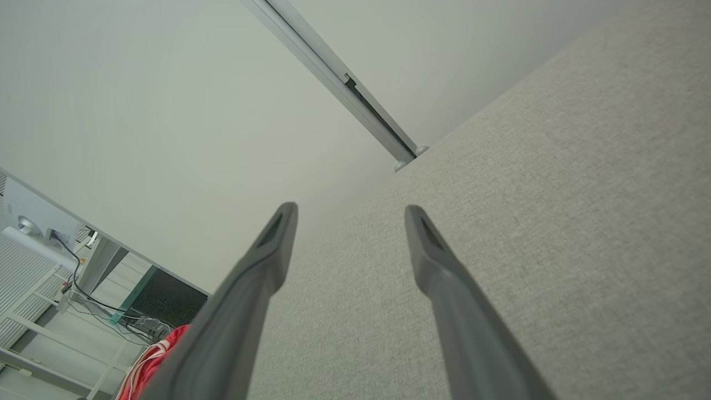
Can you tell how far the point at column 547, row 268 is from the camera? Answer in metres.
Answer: 0.173 m
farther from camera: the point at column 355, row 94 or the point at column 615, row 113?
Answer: the point at column 355, row 94
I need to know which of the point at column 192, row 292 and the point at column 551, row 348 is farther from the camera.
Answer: the point at column 192, row 292
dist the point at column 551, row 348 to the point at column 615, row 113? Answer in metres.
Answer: 0.189 m
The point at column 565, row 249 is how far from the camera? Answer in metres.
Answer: 0.172 m
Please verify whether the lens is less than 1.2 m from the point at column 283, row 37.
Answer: yep
